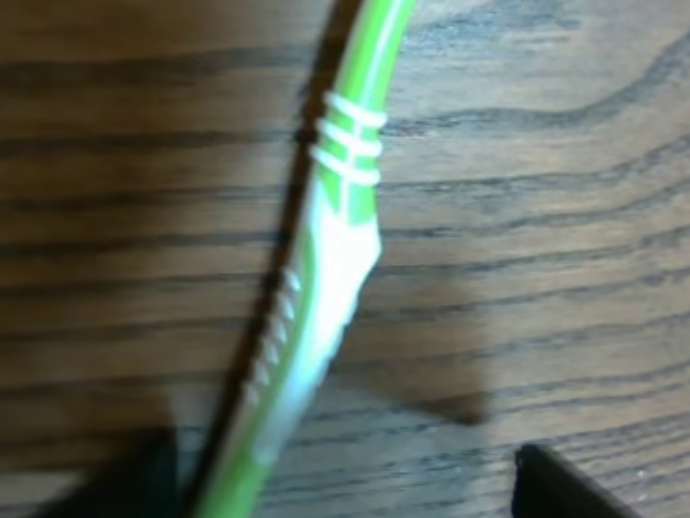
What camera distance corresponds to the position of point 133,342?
0.091 metres

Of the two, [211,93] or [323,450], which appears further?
[323,450]

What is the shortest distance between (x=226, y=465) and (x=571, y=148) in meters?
0.072

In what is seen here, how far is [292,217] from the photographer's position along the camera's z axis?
0.088m

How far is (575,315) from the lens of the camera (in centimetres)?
10.4

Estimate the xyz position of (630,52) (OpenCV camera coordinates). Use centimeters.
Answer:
(4.2, -3.0, 9.0)

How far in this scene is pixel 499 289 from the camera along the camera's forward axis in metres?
0.099

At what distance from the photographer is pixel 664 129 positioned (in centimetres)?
9.5

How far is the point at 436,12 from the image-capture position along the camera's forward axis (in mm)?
83

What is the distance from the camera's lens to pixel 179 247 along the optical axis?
8.7 cm

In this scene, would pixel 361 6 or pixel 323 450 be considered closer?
pixel 361 6

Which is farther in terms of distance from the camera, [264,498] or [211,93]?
[264,498]

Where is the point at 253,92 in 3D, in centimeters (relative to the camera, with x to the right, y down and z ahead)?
(-1.2, -2.2, 8.2)

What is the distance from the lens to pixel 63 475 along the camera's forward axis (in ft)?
0.315

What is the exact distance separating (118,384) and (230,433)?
0.018 meters

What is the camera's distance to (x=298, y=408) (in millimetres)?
94

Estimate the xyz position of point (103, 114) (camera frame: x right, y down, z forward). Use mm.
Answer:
(-31, -19, 79)

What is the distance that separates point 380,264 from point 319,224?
14 mm

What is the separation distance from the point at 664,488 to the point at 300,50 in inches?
4.24

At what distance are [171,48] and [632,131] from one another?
6.9 centimetres
